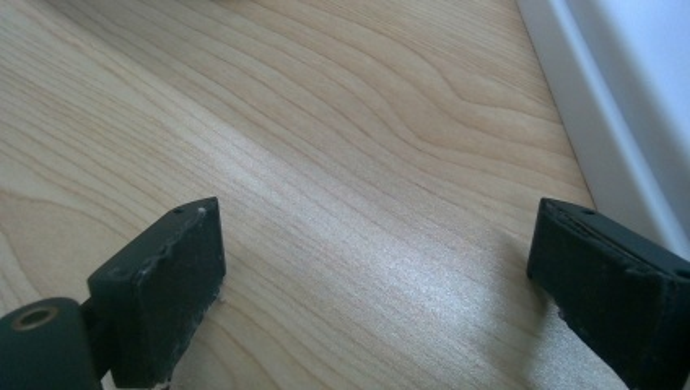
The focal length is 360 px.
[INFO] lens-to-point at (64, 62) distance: 141 mm
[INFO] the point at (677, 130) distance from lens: 89 mm
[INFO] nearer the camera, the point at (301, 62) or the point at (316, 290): The point at (316, 290)
